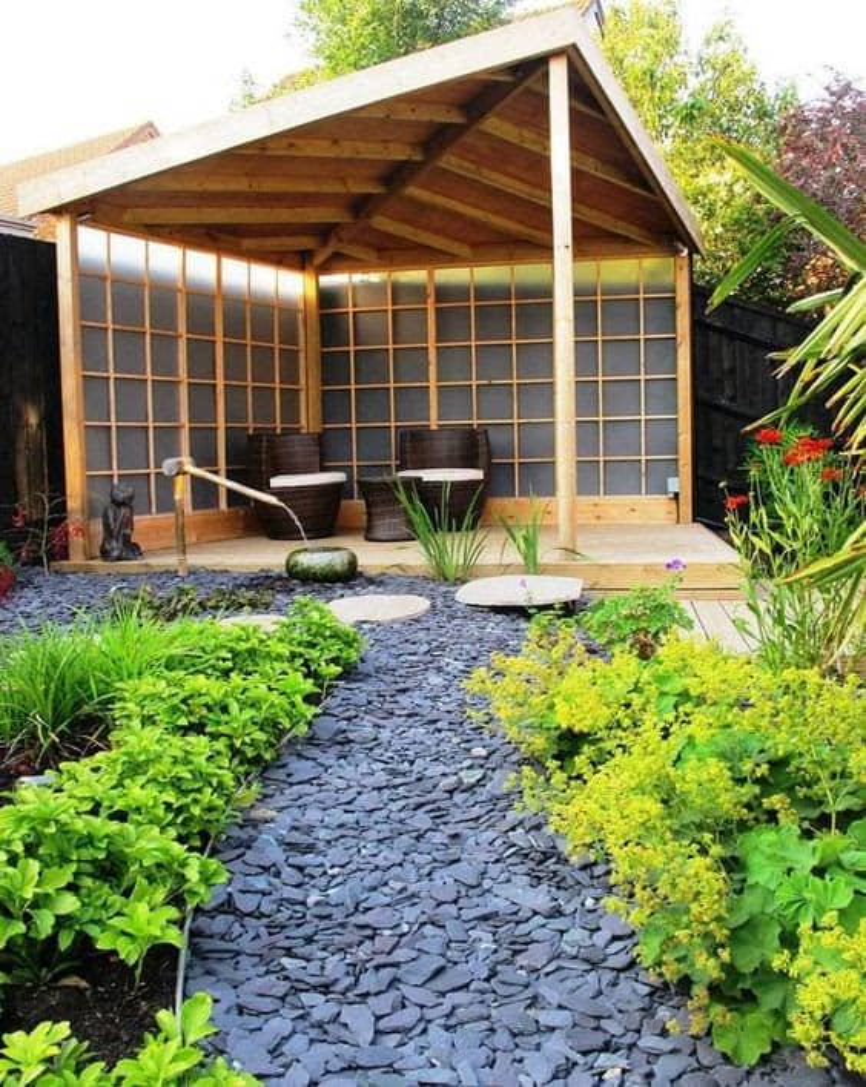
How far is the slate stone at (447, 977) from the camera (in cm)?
191.7
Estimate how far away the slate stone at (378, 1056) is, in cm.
170.8
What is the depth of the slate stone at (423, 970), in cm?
194.1
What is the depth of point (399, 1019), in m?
1.803
